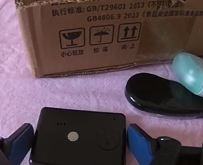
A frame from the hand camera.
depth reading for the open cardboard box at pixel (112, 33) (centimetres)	17.3
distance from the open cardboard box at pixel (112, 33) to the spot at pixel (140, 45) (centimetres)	3.2
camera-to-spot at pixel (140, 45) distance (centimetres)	19.0
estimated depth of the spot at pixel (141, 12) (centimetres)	16.3
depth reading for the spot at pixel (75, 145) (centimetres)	14.0
